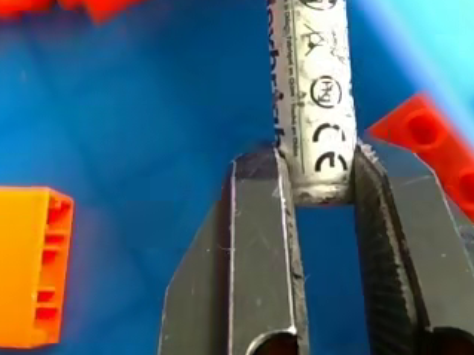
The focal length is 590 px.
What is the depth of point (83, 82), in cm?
14.5
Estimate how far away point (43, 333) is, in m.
0.117
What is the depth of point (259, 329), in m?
0.059
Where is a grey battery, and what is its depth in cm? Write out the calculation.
Pixel: (308, 55)
Opposite edges: (272, 66), (349, 60)
Span in pixels = √((349 - 272)² + (66 - 60)²) = 77 px
Actual span ≈ 1.3 cm
Depth = focal length × actual span / span in pixels = 590 × 1.3 / 77 = 10.0 cm
